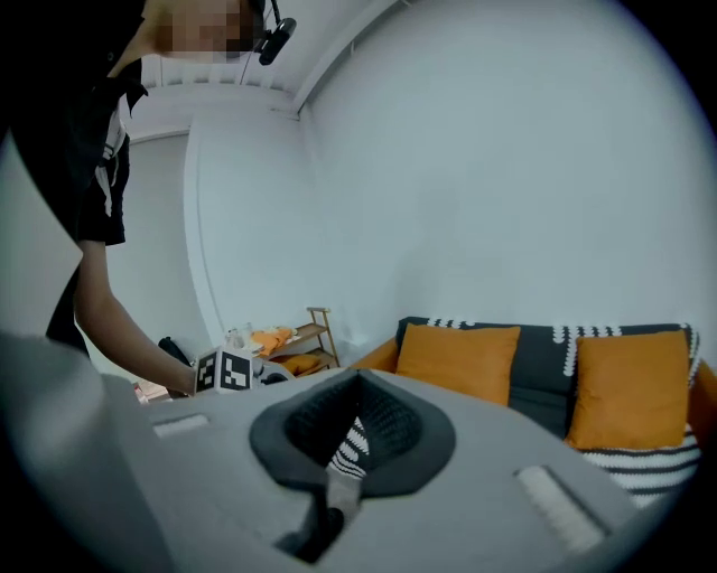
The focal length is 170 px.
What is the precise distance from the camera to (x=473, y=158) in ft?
1.851

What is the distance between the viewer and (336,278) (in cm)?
142.9

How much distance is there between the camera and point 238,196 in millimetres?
1023

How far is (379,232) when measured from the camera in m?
1.049

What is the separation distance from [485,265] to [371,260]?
695 mm

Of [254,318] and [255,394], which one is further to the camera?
[254,318]

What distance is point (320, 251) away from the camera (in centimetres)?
143.8

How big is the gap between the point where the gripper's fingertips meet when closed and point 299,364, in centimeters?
103.4

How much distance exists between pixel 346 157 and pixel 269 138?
0.809 m

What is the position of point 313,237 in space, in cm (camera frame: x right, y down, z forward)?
(-38.2, -41.4, 139.2)

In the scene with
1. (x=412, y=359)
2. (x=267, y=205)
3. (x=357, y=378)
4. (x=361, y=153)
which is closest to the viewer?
(x=357, y=378)

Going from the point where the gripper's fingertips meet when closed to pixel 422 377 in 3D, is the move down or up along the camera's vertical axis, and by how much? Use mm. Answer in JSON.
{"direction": "down", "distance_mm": 336}

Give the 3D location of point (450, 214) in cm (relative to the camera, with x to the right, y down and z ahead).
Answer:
(44.5, -34.5, 71.6)

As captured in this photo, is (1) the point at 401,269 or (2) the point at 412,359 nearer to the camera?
(2) the point at 412,359

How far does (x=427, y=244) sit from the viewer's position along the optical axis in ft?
2.743

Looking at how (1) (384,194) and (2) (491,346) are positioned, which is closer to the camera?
(2) (491,346)

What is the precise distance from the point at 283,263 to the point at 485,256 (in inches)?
50.62

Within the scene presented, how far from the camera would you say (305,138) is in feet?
4.412

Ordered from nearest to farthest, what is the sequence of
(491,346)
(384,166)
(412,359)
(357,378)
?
1. (357,378)
2. (491,346)
3. (412,359)
4. (384,166)

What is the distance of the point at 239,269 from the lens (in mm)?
1041

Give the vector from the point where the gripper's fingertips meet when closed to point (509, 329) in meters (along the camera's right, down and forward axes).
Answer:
(0.612, 0.121, 0.428)

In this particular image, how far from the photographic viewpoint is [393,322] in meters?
1.111

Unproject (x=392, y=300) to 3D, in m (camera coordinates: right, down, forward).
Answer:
(0.227, 0.094, 1.089)

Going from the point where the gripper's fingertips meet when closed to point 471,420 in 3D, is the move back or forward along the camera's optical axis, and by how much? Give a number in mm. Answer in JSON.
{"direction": "back", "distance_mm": 59}

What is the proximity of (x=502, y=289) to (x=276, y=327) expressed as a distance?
1280 millimetres

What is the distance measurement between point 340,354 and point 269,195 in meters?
1.550

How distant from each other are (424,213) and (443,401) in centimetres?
91.8
